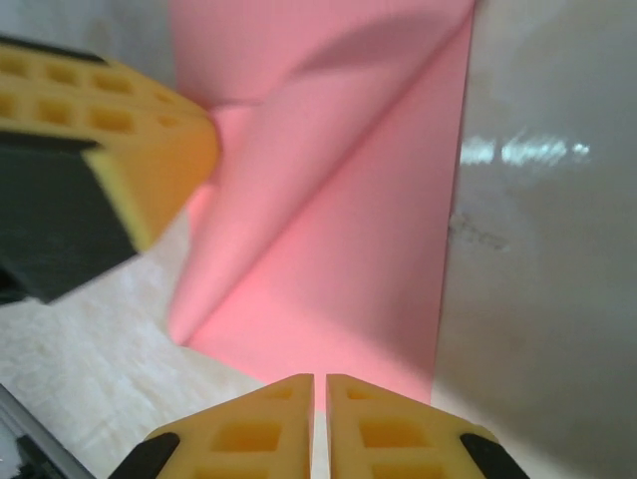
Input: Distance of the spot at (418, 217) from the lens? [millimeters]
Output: 89
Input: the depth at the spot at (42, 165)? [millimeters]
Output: 77
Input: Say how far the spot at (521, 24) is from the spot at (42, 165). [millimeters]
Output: 94
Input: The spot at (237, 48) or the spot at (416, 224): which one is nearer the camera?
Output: spot at (416, 224)
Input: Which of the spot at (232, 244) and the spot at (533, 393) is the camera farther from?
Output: spot at (232, 244)
